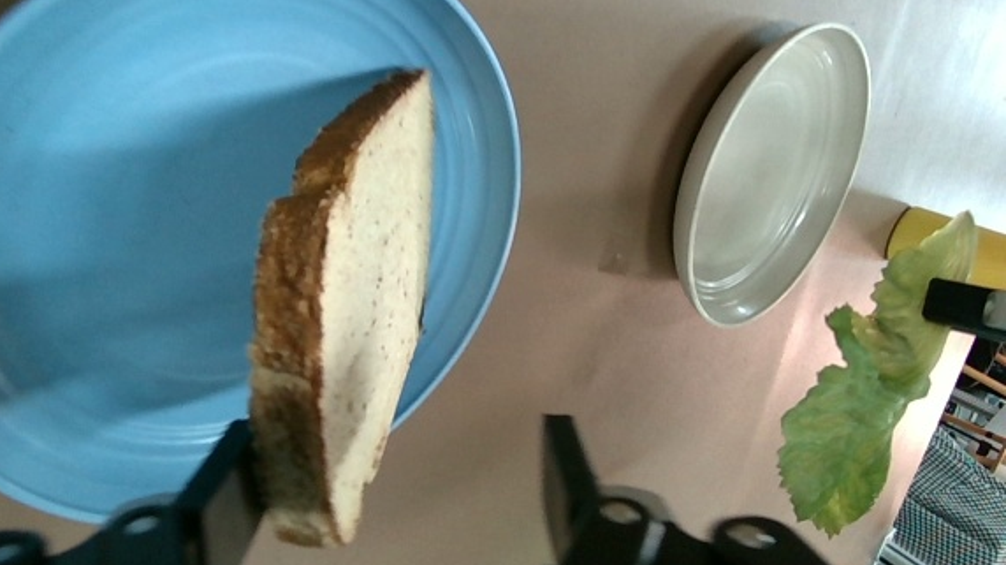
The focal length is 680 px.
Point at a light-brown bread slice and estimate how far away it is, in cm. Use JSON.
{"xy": [343, 245], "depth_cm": 14.4}
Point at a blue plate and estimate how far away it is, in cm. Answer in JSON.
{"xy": [88, 173], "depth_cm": 19.0}
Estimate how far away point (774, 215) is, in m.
0.48
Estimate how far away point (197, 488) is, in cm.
12.5
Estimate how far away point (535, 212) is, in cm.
32.9
